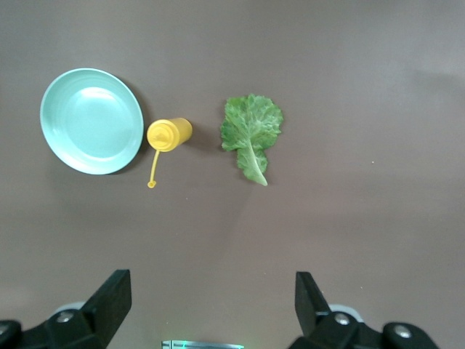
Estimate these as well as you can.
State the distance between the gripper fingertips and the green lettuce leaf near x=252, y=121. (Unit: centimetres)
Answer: About 40 centimetres from the green lettuce leaf near x=252, y=121.
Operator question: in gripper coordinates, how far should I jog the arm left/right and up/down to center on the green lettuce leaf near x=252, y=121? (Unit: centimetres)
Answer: The in-plane displacement from the gripper axis to the green lettuce leaf near x=252, y=121 amounts to 5 centimetres to the right and 12 centimetres up.
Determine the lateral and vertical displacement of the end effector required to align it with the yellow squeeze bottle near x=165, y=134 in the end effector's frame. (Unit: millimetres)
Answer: To center the yellow squeeze bottle near x=165, y=134 on the tool axis, the gripper moves 85 millimetres to the left and 91 millimetres up.
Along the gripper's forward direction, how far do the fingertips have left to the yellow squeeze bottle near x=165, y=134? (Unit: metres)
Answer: 0.25 metres from the fingertips.
